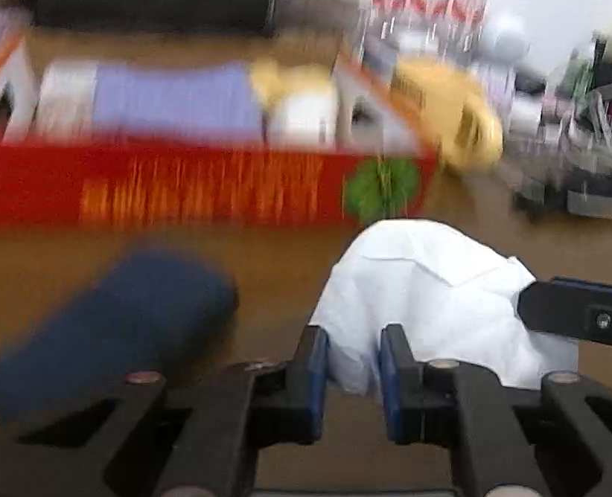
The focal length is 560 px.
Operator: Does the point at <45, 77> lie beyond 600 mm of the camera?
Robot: nope
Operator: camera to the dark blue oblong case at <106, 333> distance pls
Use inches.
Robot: The camera is 9.3 in from the dark blue oblong case at <106, 333>.
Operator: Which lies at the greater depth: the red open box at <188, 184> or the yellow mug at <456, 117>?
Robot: The yellow mug.
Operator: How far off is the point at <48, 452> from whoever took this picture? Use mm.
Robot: Roughly 69 mm from the viewpoint.
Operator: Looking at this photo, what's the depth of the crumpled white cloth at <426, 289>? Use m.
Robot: It's about 0.173 m away.
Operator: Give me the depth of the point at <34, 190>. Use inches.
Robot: Depth: 12.1 in.
